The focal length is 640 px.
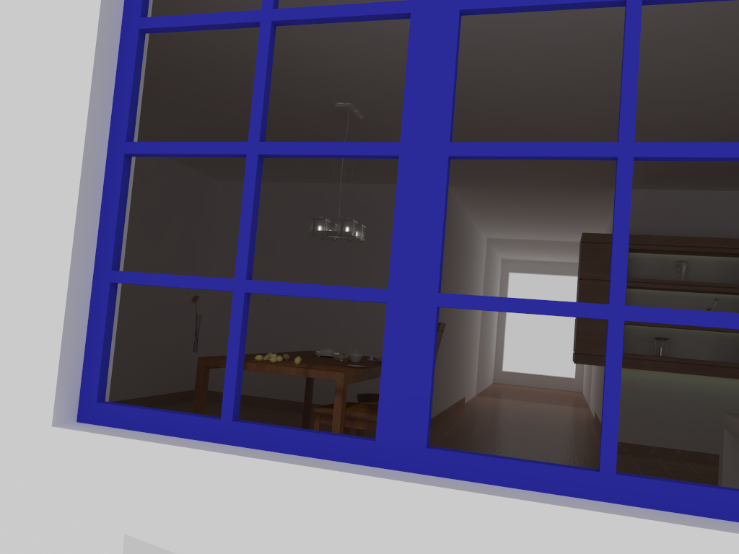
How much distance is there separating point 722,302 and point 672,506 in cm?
523

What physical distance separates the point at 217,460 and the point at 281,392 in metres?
5.64

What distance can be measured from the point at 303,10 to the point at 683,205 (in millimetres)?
5421

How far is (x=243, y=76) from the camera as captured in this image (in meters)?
4.03

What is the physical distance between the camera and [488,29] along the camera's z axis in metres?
3.13

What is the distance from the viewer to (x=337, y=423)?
344 centimetres

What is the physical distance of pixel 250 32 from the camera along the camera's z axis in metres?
3.40

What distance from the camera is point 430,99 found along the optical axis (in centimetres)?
145

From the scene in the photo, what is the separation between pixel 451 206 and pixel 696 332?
265 centimetres

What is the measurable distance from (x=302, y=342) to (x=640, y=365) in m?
3.38

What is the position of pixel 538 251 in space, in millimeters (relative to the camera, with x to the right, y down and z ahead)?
(2974, -452, 11294)

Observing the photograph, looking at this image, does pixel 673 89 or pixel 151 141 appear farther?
pixel 151 141

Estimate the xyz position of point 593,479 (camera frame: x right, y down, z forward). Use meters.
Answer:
(0.45, 0.41, 1.28)

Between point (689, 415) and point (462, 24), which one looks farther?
point (689, 415)

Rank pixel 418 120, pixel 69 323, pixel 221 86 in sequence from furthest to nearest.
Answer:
pixel 221 86 → pixel 69 323 → pixel 418 120

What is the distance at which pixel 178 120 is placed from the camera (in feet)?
16.8

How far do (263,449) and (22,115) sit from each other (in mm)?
1067

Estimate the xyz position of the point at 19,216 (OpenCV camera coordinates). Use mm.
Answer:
(-896, -154, 1640)

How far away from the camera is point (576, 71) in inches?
139

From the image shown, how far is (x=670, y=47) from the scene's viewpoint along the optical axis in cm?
316

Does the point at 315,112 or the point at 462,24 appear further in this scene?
the point at 315,112

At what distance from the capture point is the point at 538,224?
856 cm

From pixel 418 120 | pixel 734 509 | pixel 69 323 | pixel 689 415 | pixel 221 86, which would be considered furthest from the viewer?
pixel 689 415
